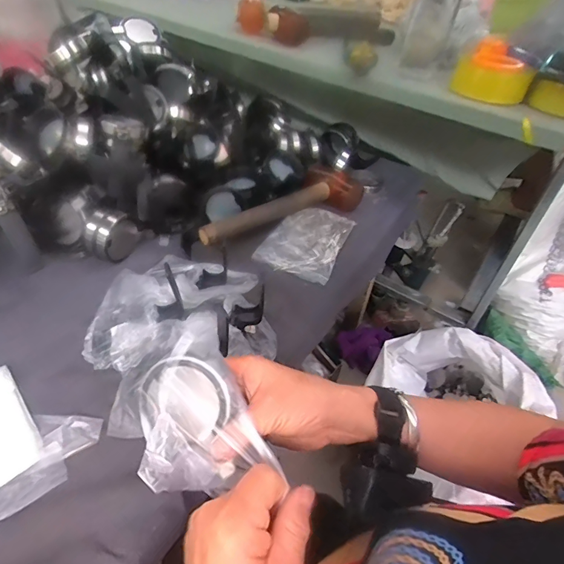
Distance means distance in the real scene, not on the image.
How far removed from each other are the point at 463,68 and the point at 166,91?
1.698 feet

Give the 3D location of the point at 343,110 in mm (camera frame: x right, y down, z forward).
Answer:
(124, -346, 795)

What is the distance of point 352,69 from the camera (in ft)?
2.46

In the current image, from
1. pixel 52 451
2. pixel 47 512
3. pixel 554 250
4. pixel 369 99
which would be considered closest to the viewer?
pixel 47 512

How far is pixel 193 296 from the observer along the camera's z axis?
1.502 ft

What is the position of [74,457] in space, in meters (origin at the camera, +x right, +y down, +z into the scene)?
(-0.185, 0.157, 0.353)

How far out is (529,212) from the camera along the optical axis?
51.26 inches

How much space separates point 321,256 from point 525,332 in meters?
0.87

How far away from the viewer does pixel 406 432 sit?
0.32 metres

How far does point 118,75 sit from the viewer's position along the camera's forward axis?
21.35 inches

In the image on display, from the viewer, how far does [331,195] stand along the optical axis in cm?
66.6

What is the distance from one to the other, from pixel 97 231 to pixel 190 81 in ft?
0.92

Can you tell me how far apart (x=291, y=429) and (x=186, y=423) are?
77mm

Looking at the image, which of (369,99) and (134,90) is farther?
(369,99)

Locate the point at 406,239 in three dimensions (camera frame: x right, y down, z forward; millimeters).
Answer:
(337, -115, 1064)

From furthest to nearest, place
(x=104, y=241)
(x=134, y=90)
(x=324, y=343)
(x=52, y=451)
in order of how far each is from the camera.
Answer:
(x=324, y=343), (x=134, y=90), (x=104, y=241), (x=52, y=451)

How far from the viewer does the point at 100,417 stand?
1.267 ft

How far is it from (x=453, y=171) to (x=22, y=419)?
2.622ft

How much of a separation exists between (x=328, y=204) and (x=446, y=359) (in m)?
0.37

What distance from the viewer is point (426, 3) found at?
58.1 centimetres

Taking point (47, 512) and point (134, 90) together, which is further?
point (134, 90)

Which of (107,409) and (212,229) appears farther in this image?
(212,229)

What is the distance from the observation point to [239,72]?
0.90 metres
